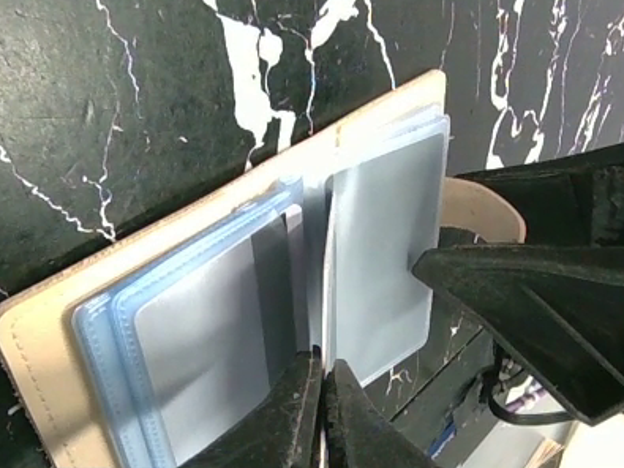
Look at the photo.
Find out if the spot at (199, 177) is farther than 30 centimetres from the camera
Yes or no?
No

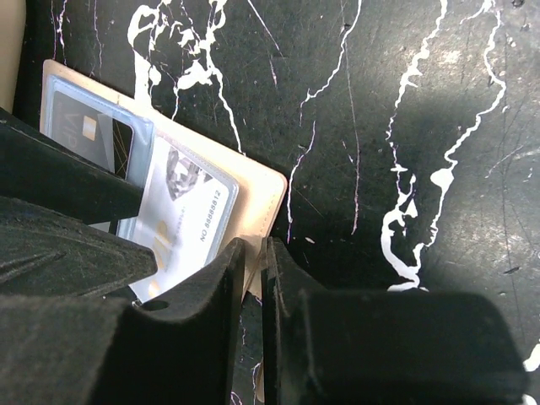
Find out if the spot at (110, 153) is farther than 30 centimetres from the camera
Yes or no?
No

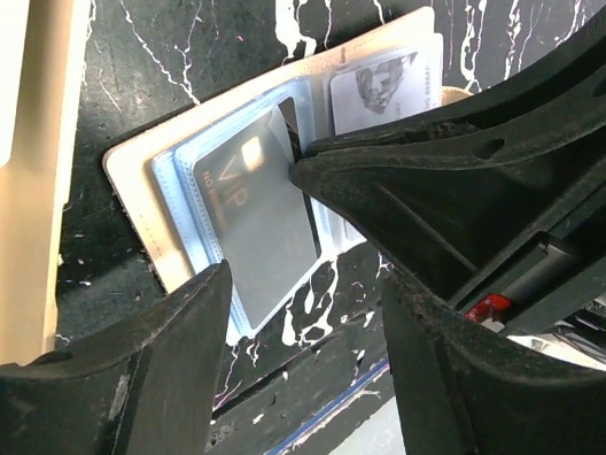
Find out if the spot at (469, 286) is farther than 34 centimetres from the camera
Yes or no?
No

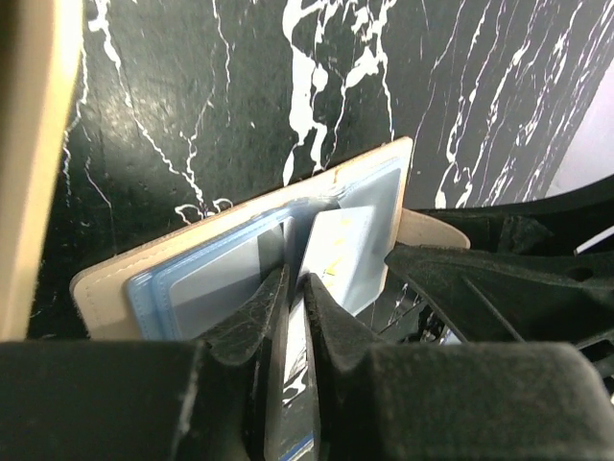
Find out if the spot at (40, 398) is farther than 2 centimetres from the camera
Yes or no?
Yes

